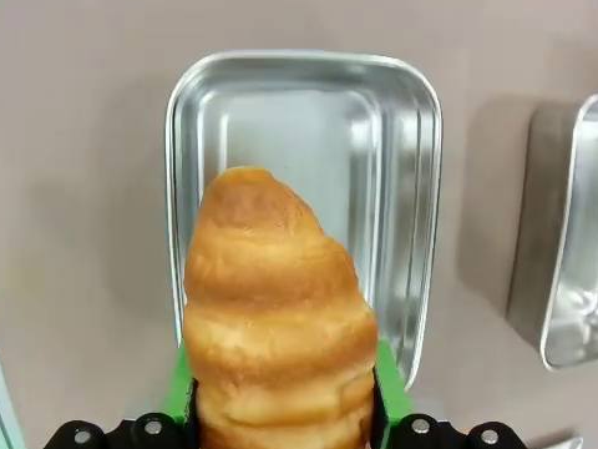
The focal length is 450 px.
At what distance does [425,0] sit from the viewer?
0.245 metres

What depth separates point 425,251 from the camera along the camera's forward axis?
22.3 centimetres

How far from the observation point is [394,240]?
251 mm

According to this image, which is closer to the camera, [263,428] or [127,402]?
[263,428]

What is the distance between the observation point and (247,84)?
0.227 m

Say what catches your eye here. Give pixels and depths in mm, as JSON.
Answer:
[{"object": "bread", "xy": [278, 328], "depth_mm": 102}]

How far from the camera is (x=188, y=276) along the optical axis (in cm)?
11.0

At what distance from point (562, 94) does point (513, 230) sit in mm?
107

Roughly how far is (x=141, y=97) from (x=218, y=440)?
0.186 meters

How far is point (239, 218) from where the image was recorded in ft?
0.350

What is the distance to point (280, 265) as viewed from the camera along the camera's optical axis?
0.104 metres

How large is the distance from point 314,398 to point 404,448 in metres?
0.025

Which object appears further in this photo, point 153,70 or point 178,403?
point 153,70

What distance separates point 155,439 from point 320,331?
47mm

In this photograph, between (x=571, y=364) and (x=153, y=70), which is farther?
(x=571, y=364)

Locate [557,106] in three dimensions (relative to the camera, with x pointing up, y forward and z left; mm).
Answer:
(79, 258, -172)

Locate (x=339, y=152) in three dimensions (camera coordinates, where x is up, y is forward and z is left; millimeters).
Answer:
(41, 253, -23)

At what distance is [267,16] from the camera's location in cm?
23.1
